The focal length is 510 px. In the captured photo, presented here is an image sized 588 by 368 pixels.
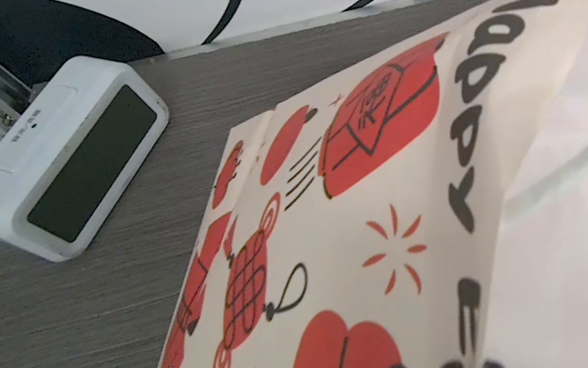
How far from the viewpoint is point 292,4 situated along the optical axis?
1.739 feet

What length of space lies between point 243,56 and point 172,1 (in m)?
0.084

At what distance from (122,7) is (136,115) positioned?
0.420 feet

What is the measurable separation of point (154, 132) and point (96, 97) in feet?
0.206

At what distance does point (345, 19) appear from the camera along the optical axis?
529mm

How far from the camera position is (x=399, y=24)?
477 mm

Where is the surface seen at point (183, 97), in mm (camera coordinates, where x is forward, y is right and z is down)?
(518, -93, -76)

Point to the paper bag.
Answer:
(374, 223)

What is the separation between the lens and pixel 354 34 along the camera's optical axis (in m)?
0.487

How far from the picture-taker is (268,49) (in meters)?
0.513

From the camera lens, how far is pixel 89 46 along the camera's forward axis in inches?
22.88

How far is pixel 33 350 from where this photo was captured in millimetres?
453

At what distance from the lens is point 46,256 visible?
1.484 ft

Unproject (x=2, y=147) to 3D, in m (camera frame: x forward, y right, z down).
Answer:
(0.441, -0.191, -0.029)
